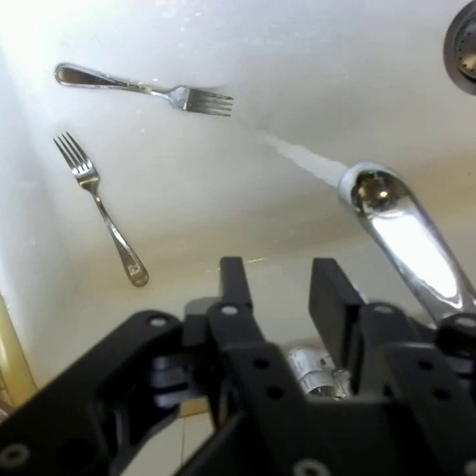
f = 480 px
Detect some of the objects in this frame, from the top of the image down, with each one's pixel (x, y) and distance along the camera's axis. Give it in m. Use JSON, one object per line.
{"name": "silver fork", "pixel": [183, 98], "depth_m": 0.581}
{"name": "silver fork", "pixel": [82, 169], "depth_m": 0.597}

